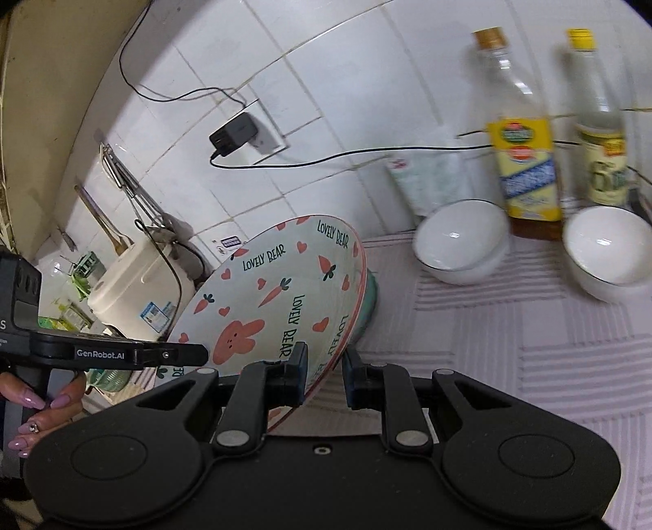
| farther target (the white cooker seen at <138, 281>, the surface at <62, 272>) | The surface at <62, 272>. |
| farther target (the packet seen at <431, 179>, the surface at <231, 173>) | The surface at <231, 173>. |
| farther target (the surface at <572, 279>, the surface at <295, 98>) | The surface at <295, 98>. |
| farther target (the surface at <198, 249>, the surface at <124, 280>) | The surface at <198, 249>. |
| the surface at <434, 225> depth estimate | 35.8 cm. |
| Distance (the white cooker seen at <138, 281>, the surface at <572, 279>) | 75.8 cm. |
